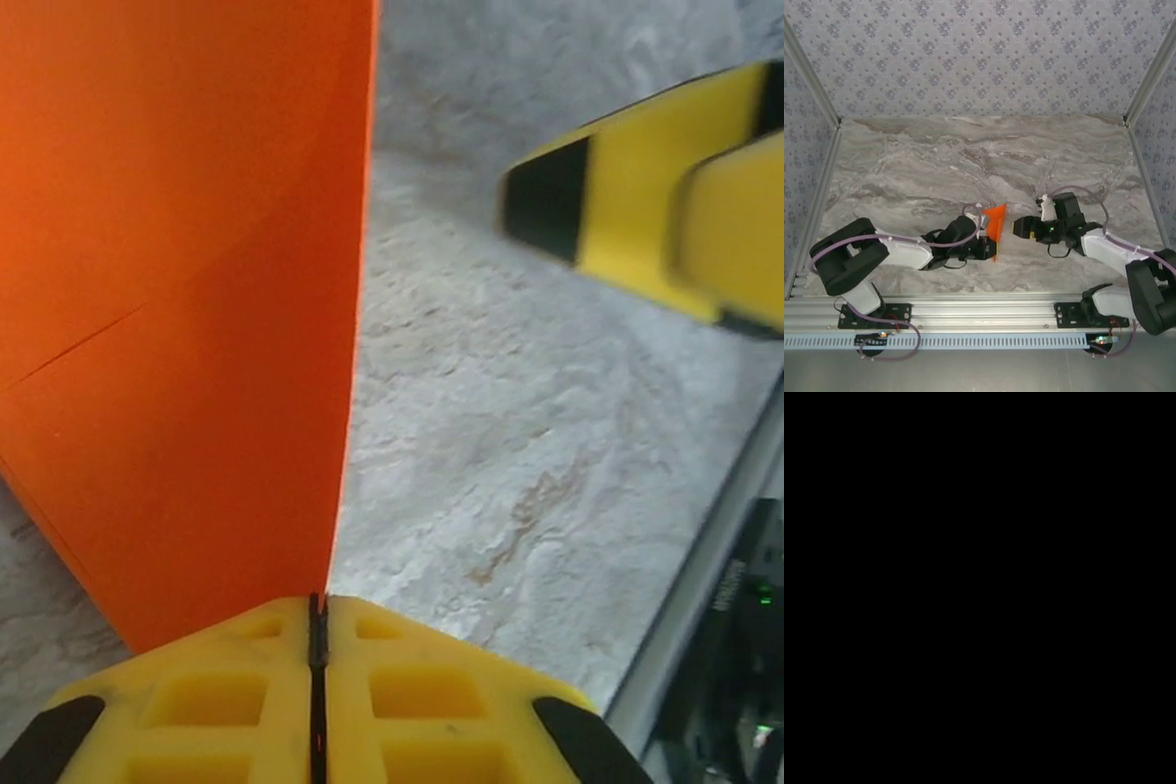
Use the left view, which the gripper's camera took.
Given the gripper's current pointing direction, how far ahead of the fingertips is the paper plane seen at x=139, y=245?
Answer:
3.7 cm
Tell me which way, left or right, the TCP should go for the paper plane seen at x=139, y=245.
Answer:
Left
